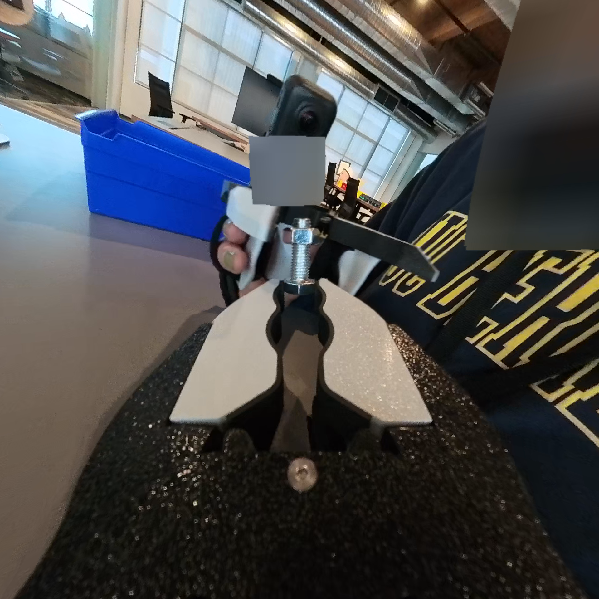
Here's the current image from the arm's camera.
> How far off is the point at (x=129, y=592) from whoever took this picture?
A. 0.037 meters B. 0.074 meters
A.
> What's the range from the camera to the point at (x=149, y=15)?
A. 0.906 meters B. 2.659 meters C. 4.555 meters D. 1.552 meters
C.
> Which is further off, the point at (x=165, y=17) or the point at (x=444, y=373)?
A. the point at (x=165, y=17) B. the point at (x=444, y=373)
A.
> The point at (x=32, y=92) — depth?
A. 24.597 meters B. 6.834 meters C. 3.602 meters D. 12.965 meters
C.
> Could you work out the distance between the point at (x=444, y=373) and the point at (x=129, y=592)?
A. 0.082 meters B. 0.044 meters C. 0.023 meters
A.
